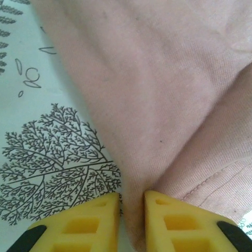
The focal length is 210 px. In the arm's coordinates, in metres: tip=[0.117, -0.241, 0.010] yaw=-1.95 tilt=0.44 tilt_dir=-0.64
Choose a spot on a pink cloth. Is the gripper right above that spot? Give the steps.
Pink cloth: at (167, 94)
Where the gripper would land: (130, 200)
Error right in the image ≈ 0.018 m
Error up in the image ≈ 0.048 m
Image right, in the arm's axes = (cos(yaw), sin(yaw)) = (cos(-1.95), sin(-1.95)) = (-0.370, -0.929)
Image up, in the arm's axes = (-sin(yaw), cos(yaw)) = (0.929, -0.370)
Move = error right · image right + error up · image up = 0.018 · (-0.370, -0.929) + 0.048 · (0.929, -0.370) = (0.038, -0.034) m
Goal = tip + move = (0.117, -0.241) + (0.038, -0.034) = (0.155, -0.275) m
Length of the move = √(0.038² + (-0.034)²) = 0.051 m
Lined up (within 0.02 m)? 0.051 ≥ 0.02, so no
